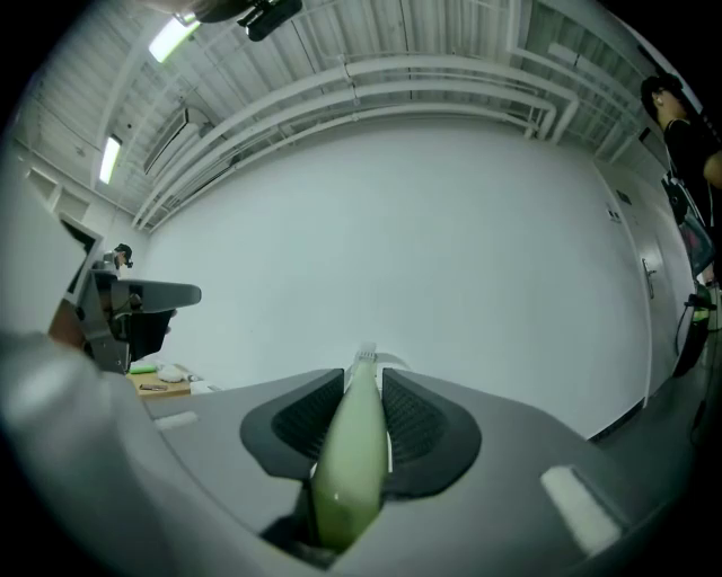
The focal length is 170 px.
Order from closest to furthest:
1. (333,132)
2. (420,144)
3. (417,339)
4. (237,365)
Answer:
(417,339), (237,365), (420,144), (333,132)

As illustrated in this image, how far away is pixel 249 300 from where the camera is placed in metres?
0.856

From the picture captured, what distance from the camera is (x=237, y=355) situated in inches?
30.86

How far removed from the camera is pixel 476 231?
67.8 cm

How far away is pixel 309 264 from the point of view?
0.821m

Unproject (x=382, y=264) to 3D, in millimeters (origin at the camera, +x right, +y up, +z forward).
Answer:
(82, 95, 734)

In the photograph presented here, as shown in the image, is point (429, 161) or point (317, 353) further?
point (429, 161)

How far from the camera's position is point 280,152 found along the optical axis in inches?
47.79

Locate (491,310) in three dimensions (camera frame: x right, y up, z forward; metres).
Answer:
(0.506, -0.098, 0.582)

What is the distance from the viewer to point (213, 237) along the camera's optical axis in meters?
1.121

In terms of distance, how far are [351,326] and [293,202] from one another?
0.859 m

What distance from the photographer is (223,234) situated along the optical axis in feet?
3.561

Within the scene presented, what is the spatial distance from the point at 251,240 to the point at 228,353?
2.367ft

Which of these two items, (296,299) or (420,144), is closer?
(296,299)

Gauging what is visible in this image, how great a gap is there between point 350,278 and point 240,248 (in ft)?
2.757

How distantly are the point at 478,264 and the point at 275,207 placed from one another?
122.3 centimetres

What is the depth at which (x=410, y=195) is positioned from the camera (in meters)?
0.801
